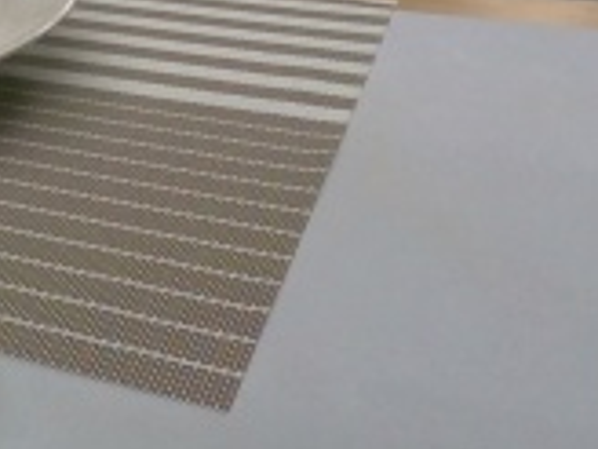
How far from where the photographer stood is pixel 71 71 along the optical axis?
345mm

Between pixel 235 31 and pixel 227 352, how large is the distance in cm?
21.9

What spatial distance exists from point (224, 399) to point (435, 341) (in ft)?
0.200

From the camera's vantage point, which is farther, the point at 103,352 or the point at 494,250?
the point at 494,250

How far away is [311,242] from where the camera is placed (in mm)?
253

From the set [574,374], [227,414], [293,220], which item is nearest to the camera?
[227,414]

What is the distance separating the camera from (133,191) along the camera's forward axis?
26.9 centimetres

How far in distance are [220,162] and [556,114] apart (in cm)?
13.5

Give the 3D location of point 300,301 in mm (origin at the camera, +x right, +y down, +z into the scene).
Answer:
(0, 22, 230)

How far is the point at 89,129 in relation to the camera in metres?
0.304

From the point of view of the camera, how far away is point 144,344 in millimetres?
210

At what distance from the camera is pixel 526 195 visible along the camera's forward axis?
11.07 inches

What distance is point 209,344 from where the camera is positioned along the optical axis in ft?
0.695

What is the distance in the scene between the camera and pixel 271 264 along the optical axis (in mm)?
242

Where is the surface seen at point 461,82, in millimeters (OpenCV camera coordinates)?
(67, -60, 351)

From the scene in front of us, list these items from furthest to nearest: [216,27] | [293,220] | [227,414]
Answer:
1. [216,27]
2. [293,220]
3. [227,414]

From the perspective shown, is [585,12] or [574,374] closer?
[574,374]

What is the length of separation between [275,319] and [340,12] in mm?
234

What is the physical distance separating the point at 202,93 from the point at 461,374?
17.5 centimetres

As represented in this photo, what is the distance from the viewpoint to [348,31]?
392 millimetres

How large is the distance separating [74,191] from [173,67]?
0.345 feet

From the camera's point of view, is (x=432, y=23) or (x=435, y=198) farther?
(x=432, y=23)

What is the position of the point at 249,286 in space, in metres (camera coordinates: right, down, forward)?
(-0.015, 0.018, 0.233)
